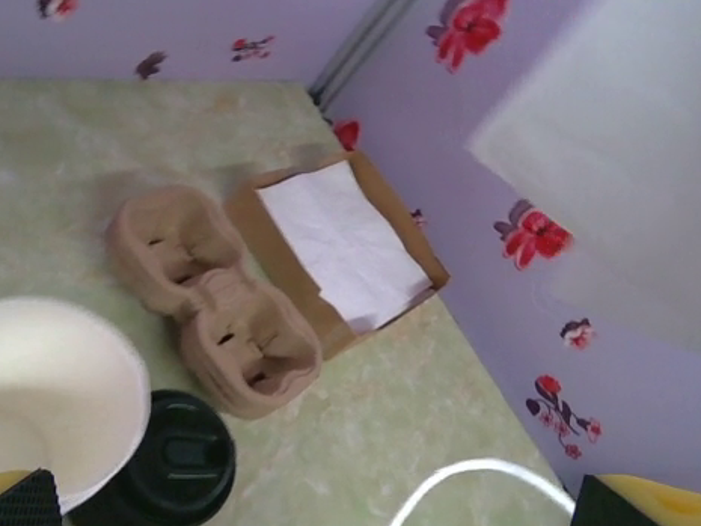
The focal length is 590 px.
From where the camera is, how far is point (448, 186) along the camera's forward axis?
0.84 m

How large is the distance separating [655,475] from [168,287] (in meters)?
0.64

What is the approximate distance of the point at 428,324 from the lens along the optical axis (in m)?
0.76

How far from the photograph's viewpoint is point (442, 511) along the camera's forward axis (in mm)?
606

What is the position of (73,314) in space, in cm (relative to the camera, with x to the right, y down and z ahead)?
(-12.3, 2.3, 25.4)

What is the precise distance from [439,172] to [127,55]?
17.15 inches

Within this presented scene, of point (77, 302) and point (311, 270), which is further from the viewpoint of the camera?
point (311, 270)

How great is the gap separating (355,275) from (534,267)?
10.40 inches

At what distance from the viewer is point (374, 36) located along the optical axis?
33.07 inches

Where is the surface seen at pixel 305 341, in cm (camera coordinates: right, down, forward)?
(-4.0, 6.9, 51.8)

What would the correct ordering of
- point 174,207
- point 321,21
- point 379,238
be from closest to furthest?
point 174,207, point 379,238, point 321,21

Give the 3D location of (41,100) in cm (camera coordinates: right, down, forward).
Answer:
(-30.9, -16.3, 57.2)

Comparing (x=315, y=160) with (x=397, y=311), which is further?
(x=315, y=160)

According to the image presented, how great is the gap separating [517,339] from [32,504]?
0.79m

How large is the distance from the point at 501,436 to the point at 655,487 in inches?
26.75

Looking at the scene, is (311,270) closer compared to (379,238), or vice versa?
(311,270)

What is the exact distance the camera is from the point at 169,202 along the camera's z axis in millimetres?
512

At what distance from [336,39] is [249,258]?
1.264 feet

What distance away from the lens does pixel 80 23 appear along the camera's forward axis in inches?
22.10

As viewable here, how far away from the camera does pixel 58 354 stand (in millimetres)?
261

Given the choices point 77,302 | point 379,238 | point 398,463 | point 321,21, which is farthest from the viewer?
point 321,21

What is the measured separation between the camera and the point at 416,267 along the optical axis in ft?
2.47

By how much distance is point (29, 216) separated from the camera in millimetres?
499
